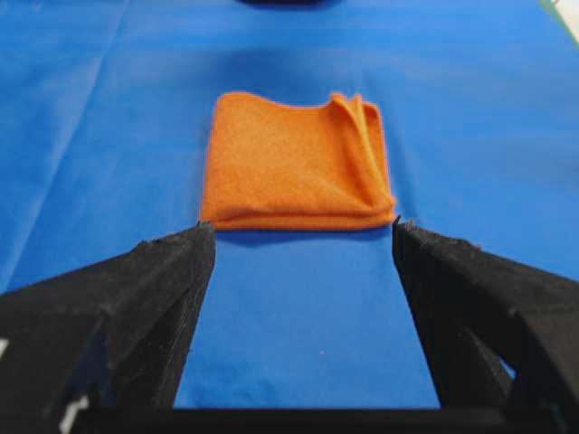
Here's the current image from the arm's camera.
what is distance between the orange towel @ (298, 163) and pixel (454, 15)
Answer in m. Format: JSON -> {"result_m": 0.357}
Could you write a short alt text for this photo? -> A folded orange cloth lies on a blue surface in front of two dark gripper fingers.
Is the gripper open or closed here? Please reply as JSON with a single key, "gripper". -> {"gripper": "open"}
If you measured from the camera, would pixel (498, 88) or the orange towel @ (298, 163) be closer? Format: JSON -> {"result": "orange towel @ (298, 163)"}
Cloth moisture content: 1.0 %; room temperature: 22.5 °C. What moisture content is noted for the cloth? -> 1.0 %
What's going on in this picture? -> Two dark gripper fingers reach in from the bottom of the view toward a folded orange cloth lying on a blue surface.
